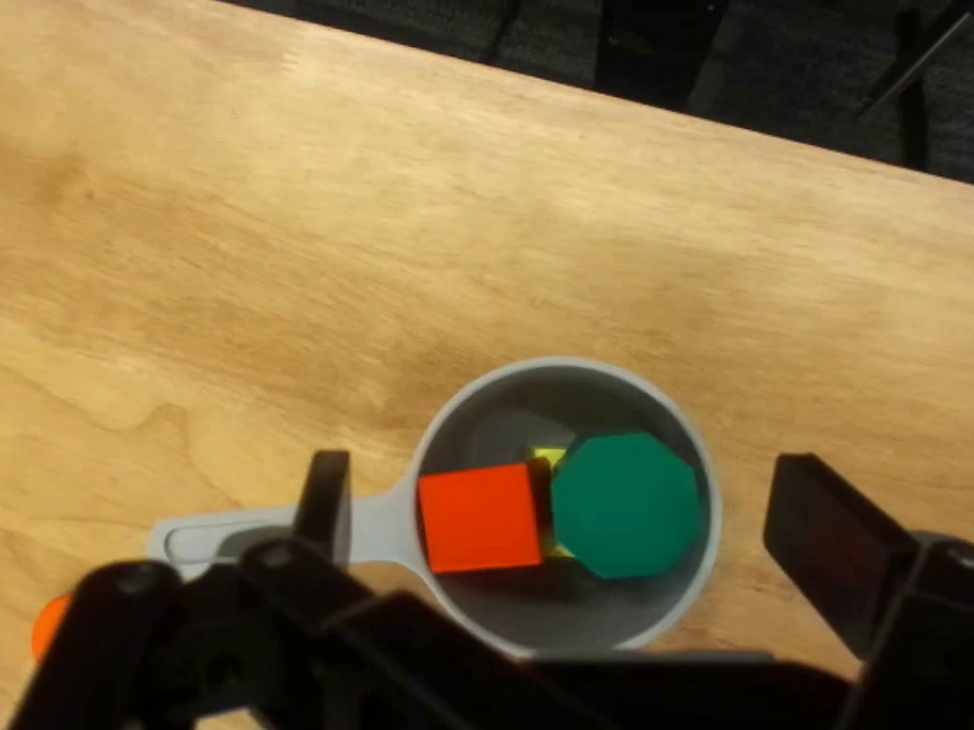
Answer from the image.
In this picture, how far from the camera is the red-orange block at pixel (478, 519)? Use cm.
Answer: 21.6cm
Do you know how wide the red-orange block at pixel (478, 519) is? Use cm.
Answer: 3.2cm
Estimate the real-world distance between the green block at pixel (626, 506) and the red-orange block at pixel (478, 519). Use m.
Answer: 0.040m
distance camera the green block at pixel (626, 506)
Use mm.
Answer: 212mm
